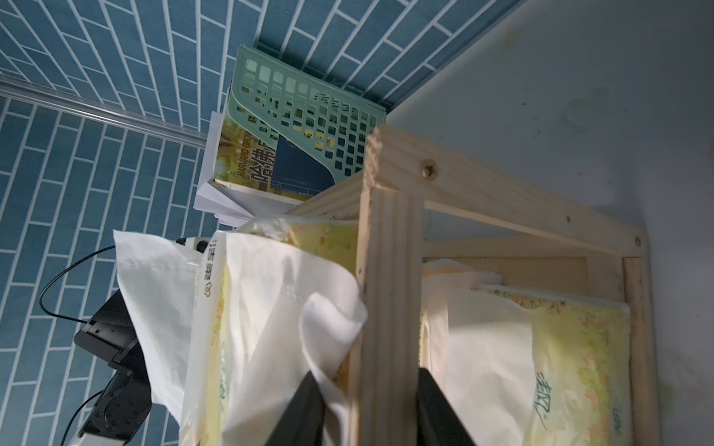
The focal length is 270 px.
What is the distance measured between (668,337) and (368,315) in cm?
23.2

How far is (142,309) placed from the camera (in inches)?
8.48

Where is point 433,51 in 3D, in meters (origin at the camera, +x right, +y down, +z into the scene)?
(0.120, -0.249, 0.425)

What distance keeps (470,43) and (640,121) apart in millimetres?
255

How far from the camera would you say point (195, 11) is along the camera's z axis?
39.8 cm

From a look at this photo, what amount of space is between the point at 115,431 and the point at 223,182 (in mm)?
346

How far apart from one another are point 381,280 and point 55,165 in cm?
91.4

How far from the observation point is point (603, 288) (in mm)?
197

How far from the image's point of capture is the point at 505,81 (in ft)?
1.065

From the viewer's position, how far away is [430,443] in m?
0.068

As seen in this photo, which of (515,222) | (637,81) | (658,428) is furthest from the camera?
(637,81)

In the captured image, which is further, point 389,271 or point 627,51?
point 627,51

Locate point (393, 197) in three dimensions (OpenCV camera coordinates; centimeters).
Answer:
(1.1, -0.7, 8.4)

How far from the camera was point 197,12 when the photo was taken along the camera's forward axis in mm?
400

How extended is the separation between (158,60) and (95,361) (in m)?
0.637

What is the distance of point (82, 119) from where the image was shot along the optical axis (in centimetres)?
67.3

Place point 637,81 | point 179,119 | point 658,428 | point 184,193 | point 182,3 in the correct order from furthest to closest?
point 184,193
point 179,119
point 182,3
point 637,81
point 658,428

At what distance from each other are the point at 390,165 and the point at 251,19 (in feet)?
1.457

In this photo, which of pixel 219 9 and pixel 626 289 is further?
pixel 219 9

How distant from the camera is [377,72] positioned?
47.6 centimetres

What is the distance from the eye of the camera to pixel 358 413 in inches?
2.90

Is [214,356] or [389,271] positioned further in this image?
[214,356]

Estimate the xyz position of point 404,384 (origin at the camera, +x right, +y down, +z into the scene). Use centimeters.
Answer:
(1.4, 4.4, 8.0)
